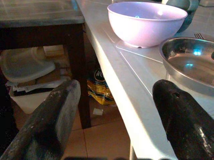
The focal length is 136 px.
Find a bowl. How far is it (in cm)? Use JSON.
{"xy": [147, 21], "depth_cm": 21.3}
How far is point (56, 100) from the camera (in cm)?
6.8
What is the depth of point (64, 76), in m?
0.826
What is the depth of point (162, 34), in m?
0.232
